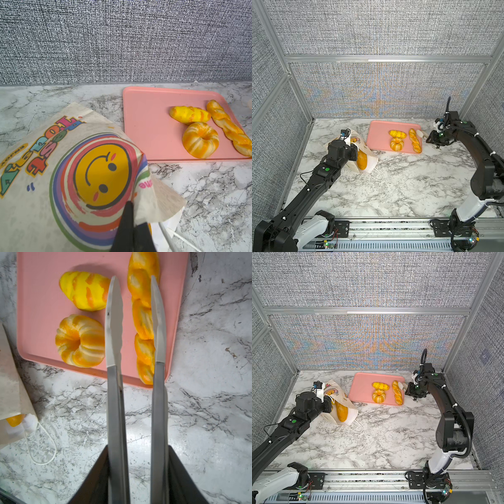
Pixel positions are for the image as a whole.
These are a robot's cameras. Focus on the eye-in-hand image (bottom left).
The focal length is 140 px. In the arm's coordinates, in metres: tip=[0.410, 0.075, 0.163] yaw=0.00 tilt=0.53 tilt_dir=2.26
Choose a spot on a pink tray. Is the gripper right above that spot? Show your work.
Pink tray: at (37, 306)
Going straight down, the gripper lands at: (138, 453)
Gap right in the picture: about -0.305 m
Gap up in the picture: about 0.181 m
Picture right, in the arm's axes = (cos(yaw), sin(yaw)) = (cos(0.00), sin(0.00)) = (1.000, 0.000)
Picture up, in the arm's axes = (-sin(yaw), cos(yaw)) = (0.000, 1.000)
Move = gap right * picture right + gap up * picture up = -0.305 * (1.000, 0.000) + 0.181 * (0.000, 1.000) = (-0.305, 0.181) m
New position = tip + move = (0.410, 0.075) + (-0.305, 0.181) = (0.105, 0.256) m
Length of the move = sqrt((-0.305)^2 + 0.181^2) = 0.355 m
Lined up (within 0.02 m)? 0.355 >= 0.02, so no
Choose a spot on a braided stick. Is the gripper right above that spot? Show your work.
Braided stick: at (141, 317)
Going straight down, the gripper lands at: (138, 453)
Gap right in the picture: about -0.037 m (as if seen from straight overhead; perspective puts the point's pixel right of the landing spot)
Gap up in the picture: about 0.120 m
Picture right, in the arm's axes = (cos(yaw), sin(yaw)) = (cos(0.00), sin(0.00)) = (1.000, 0.000)
Picture up, in the arm's axes = (-sin(yaw), cos(yaw)) = (0.000, 1.000)
Move = gap right * picture right + gap up * picture up = -0.037 * (1.000, 0.000) + 0.120 * (0.000, 1.000) = (-0.037, 0.120) m
New position = tip + move = (0.410, 0.075) + (-0.037, 0.120) = (0.373, 0.195) m
Length of the move = sqrt((-0.037)^2 + 0.120^2) = 0.126 m
Lined up (within 0.02 m)? 0.126 >= 0.02, so no
